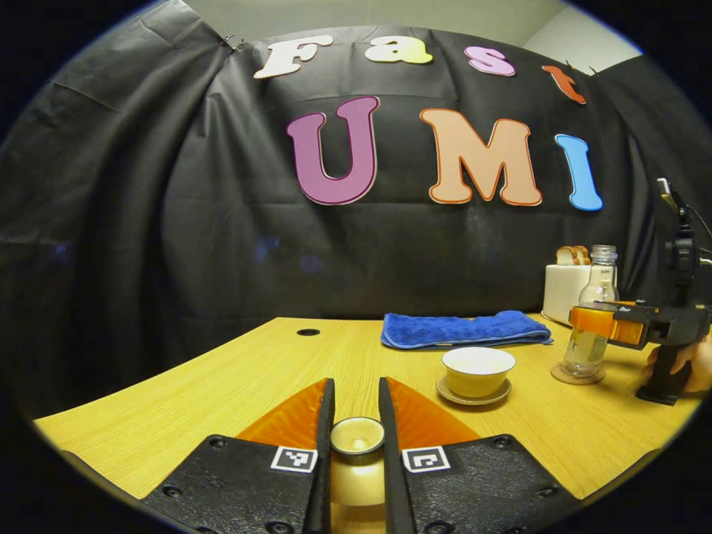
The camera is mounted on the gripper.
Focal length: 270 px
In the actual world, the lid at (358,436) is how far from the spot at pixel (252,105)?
about 94.2 centimeters
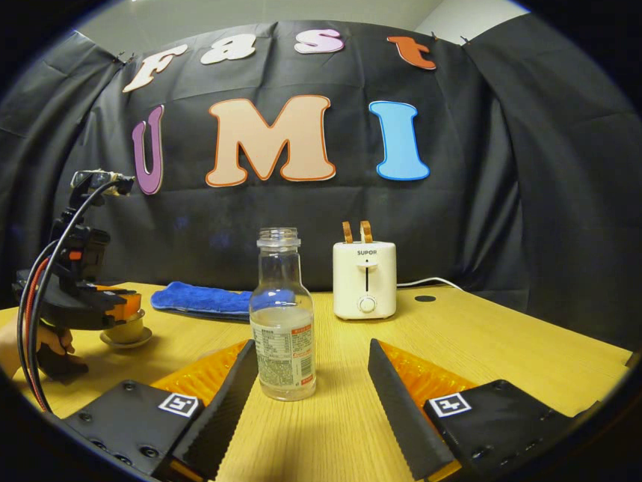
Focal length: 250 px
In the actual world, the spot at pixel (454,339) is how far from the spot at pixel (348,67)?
about 103.8 centimeters
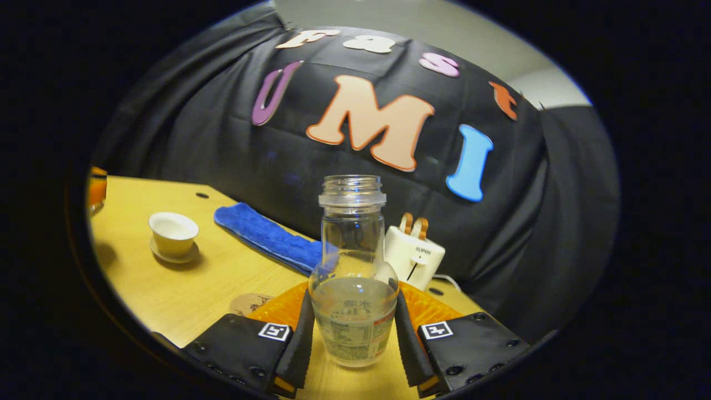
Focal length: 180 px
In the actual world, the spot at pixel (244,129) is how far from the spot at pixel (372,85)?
about 57.1 centimeters
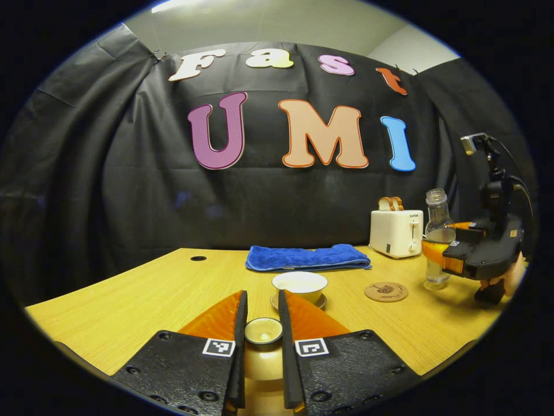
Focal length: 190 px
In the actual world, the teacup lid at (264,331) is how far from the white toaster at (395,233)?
about 52.4 centimeters
